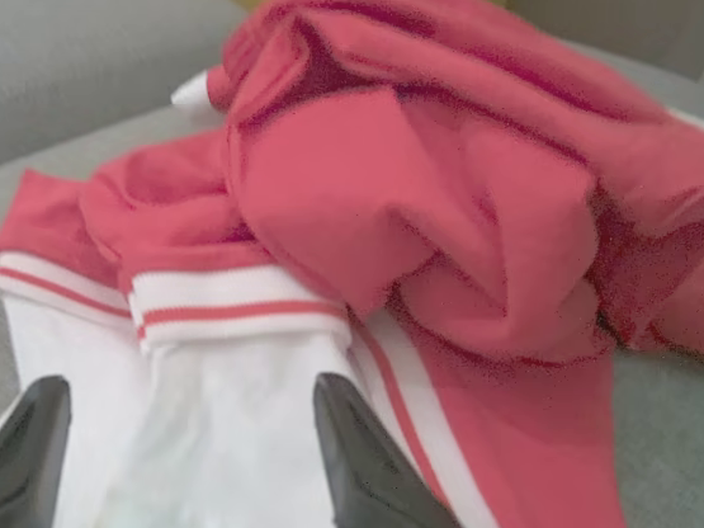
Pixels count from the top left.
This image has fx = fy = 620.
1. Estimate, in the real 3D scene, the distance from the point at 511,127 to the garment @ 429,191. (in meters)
0.035 meters
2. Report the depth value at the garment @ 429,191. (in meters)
0.147 meters
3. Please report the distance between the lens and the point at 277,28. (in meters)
0.180 meters
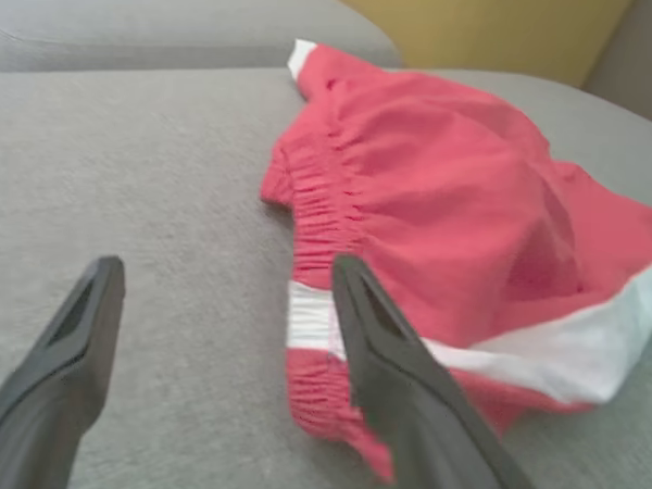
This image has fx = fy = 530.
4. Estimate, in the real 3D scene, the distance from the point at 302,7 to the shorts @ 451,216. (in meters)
0.627 meters
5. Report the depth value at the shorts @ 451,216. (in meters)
0.180 meters
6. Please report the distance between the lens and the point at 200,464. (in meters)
0.148 meters
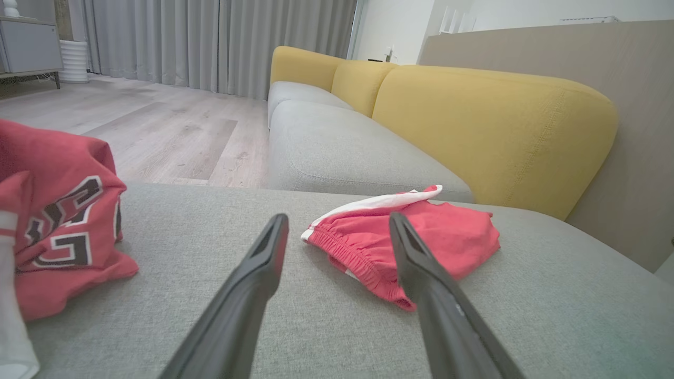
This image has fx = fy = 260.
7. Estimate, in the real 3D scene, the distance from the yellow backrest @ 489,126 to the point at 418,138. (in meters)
0.361 meters
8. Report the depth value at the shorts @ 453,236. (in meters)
0.277 meters
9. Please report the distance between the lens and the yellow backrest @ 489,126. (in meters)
0.781 meters
